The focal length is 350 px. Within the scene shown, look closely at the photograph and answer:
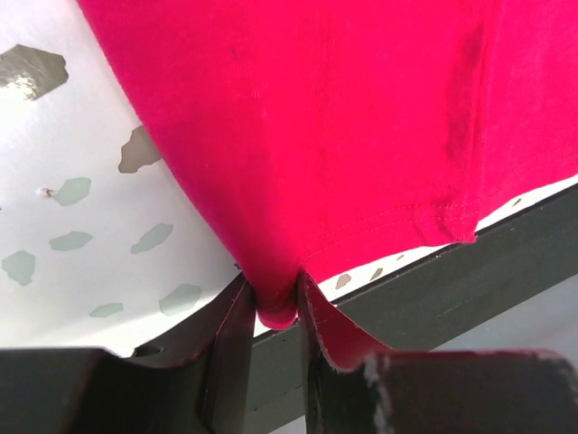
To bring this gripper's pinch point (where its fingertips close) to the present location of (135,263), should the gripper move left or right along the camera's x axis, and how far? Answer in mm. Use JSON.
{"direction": "left", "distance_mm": 48}

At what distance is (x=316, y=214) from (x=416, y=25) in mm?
71

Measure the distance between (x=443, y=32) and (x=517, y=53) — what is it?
3.6cm

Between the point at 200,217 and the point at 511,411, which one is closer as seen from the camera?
the point at 511,411

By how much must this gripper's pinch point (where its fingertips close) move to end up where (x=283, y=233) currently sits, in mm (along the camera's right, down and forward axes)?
(4, -19, -14)

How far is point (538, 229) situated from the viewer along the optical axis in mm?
220

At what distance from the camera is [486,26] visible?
11.3cm

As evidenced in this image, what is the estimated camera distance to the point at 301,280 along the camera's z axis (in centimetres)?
13.4

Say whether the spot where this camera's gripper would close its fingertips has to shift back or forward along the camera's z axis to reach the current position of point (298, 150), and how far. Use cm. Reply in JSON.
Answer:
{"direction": "back", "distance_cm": 3.0}

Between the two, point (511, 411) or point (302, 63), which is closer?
point (511, 411)

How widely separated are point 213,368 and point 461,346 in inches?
10.96

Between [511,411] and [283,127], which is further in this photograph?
[283,127]

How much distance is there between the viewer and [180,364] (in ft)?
0.18

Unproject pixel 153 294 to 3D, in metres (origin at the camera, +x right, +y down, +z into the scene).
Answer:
(-0.055, 0.029, 0.136)

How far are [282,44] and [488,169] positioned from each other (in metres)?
0.11

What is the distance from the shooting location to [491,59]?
0.12m

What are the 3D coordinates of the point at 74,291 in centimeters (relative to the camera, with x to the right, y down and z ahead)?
(-7.6, 2.5, 12.1)

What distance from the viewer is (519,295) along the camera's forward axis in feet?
0.89

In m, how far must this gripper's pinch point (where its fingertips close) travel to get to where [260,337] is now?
0.05

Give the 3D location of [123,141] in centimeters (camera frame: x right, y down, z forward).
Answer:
(-4.7, -2.2, 9.7)

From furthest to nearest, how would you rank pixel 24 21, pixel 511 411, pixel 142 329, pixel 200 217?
pixel 142 329
pixel 200 217
pixel 24 21
pixel 511 411

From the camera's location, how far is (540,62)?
0.13 meters

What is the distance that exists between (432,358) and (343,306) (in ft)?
0.52

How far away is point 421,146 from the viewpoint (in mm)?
136

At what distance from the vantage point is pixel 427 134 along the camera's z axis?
0.439 feet

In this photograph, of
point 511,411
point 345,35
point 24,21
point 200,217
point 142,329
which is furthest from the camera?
point 142,329

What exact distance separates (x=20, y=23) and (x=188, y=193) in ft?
0.18
